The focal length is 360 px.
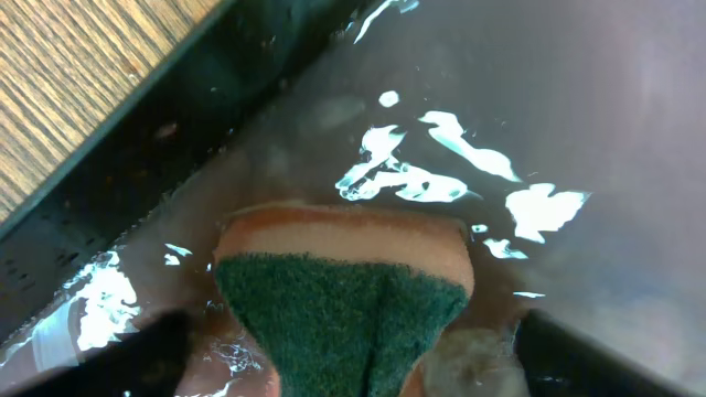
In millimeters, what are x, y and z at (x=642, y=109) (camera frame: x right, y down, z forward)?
(69, -22, 85)

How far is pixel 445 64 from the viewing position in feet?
0.265

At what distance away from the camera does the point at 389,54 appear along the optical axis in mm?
79

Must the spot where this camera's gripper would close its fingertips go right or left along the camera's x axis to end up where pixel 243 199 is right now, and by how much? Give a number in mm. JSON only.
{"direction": "left", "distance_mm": 25}

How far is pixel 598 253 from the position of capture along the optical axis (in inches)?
3.66

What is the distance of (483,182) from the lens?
8.7 centimetres

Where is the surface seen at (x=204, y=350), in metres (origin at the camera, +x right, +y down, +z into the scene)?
(-0.038, 0.039, 0.091)

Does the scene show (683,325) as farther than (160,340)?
Yes

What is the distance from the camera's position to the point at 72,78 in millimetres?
82

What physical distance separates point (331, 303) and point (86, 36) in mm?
81

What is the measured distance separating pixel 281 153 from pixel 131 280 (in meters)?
0.049

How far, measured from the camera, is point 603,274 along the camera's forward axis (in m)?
0.094

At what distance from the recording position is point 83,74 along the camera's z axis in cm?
8.2

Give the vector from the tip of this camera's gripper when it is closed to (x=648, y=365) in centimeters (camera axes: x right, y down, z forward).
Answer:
(8.5, 1.4, 0.6)

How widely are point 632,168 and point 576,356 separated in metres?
0.051

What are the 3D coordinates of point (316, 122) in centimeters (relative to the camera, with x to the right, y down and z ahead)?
(-0.9, -1.8, 8.2)

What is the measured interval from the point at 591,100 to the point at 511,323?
0.193 ft

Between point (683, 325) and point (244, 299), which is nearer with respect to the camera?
point (244, 299)

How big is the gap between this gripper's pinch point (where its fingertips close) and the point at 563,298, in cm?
5.8

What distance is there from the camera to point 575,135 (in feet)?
0.281

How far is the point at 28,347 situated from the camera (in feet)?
0.294

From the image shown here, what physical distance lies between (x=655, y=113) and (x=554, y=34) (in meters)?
0.032

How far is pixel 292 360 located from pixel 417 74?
0.222 feet
